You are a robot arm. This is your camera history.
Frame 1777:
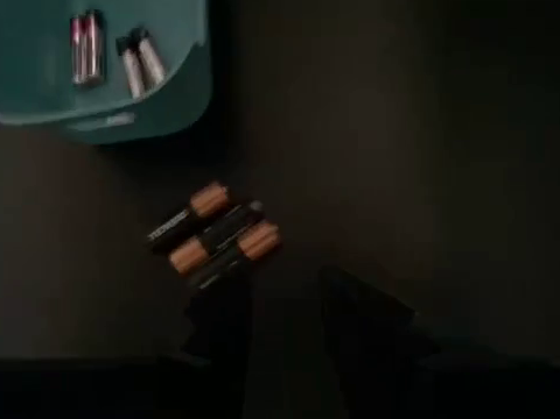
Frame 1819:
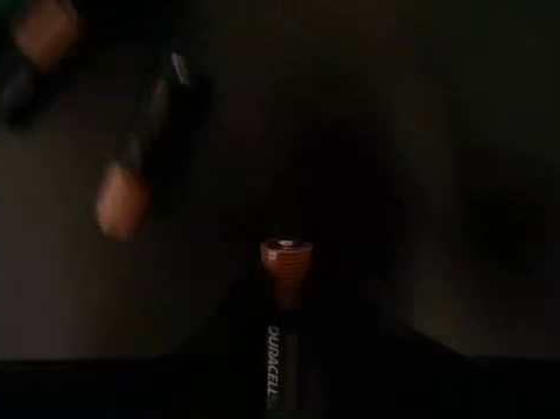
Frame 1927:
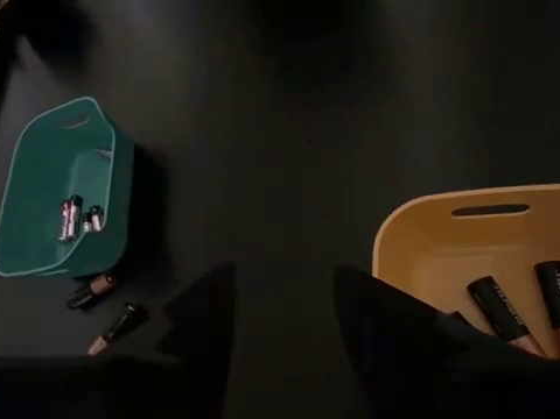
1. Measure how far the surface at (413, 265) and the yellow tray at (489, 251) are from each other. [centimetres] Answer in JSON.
{"estimate_cm": 4.1}
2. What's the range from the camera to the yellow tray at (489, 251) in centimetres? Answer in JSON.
{"estimate_cm": 22.0}
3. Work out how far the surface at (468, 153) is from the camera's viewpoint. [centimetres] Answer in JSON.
{"estimate_cm": 25.0}
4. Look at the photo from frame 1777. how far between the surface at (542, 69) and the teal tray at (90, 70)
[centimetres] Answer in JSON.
{"estimate_cm": 23.3}
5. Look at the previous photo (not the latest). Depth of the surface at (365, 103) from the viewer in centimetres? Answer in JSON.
{"estimate_cm": 10.7}
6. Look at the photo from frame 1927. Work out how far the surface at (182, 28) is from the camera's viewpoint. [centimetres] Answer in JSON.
{"estimate_cm": 40.1}
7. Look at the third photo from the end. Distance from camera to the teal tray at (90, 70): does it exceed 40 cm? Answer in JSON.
{"estimate": false}
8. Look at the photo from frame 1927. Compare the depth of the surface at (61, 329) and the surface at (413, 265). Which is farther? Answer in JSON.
{"estimate": "surface at (61, 329)"}
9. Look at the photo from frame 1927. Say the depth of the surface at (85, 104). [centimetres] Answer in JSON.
{"estimate_cm": 32.2}
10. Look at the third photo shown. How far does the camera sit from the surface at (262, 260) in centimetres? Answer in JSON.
{"estimate_cm": 27.6}
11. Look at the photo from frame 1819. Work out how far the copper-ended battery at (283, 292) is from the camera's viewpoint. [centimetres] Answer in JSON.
{"estimate_cm": 10.0}
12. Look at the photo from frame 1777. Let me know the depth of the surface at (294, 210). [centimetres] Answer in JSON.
{"estimate_cm": 19.2}
